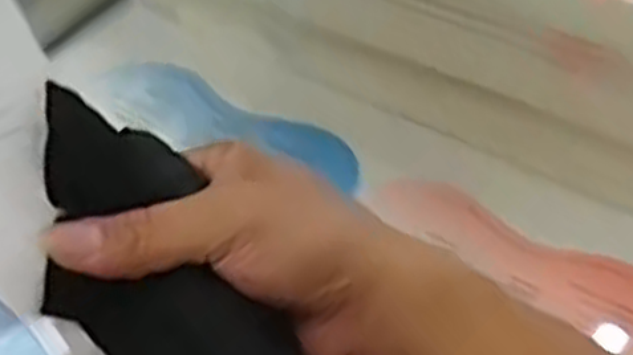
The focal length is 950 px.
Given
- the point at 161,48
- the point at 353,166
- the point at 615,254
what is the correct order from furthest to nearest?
the point at 161,48
the point at 353,166
the point at 615,254

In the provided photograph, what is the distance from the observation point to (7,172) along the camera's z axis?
0.322 metres

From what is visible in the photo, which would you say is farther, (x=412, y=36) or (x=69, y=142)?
(x=412, y=36)

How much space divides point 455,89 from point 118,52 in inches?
14.31

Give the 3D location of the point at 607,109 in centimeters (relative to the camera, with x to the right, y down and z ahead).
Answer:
(23.4, -5.5, 74.0)

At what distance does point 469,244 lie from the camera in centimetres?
77.8

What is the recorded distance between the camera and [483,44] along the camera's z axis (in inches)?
30.85

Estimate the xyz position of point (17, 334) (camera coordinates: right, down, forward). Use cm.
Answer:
(-9.5, 5.0, 31.7)

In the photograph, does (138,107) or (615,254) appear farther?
(138,107)

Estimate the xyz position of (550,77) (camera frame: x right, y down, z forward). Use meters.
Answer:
(0.191, -0.082, 0.759)

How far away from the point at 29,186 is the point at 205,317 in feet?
0.236

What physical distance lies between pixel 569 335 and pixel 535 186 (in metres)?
0.486

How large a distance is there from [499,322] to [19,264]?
0.528ft

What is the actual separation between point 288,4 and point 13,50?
57.1cm

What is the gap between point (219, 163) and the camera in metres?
0.362

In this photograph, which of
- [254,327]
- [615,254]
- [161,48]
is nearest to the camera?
[254,327]

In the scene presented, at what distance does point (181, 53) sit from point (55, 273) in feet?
2.202

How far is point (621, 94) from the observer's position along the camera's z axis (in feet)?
2.369

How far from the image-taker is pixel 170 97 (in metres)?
0.935

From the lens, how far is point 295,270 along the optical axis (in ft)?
1.062

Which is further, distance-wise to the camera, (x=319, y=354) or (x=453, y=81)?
(x=453, y=81)

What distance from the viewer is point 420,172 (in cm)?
84.1

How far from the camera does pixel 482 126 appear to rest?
0.830 meters
